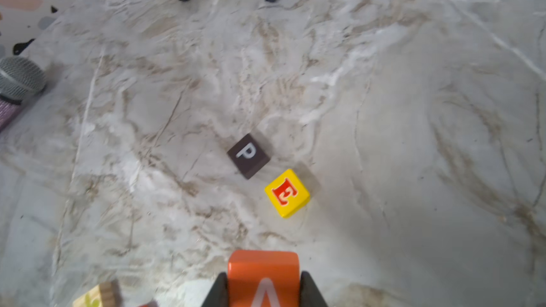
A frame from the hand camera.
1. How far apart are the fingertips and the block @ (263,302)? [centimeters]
1.1 centimetres.
